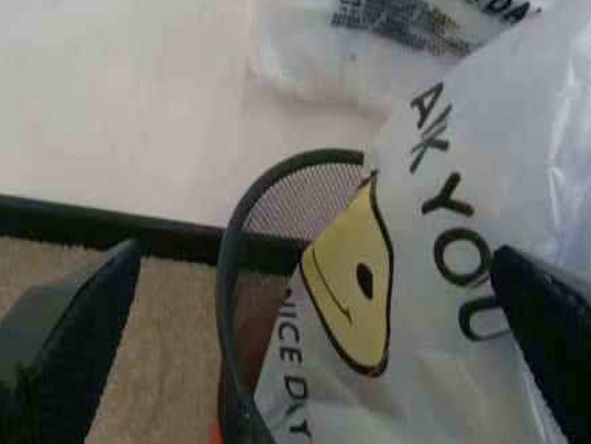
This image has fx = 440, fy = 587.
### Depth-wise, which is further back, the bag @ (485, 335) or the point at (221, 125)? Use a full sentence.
Of the bag @ (485, 335) and the point at (221, 125), the one with the larger depth is the point at (221, 125).

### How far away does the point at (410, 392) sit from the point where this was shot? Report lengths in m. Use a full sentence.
In camera coordinates, the point at (410, 392) has a depth of 0.218 metres.

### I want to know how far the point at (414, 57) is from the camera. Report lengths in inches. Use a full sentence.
Along the camera's viewing axis, the point at (414, 57) is 17.6 inches out.

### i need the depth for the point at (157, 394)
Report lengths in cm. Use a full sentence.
The point at (157, 394) appears at a camera distance of 47.9 centimetres.

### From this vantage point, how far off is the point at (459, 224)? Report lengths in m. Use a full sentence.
Along the camera's viewing axis, the point at (459, 224) is 0.204 metres out.

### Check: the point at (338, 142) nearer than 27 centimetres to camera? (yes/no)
no

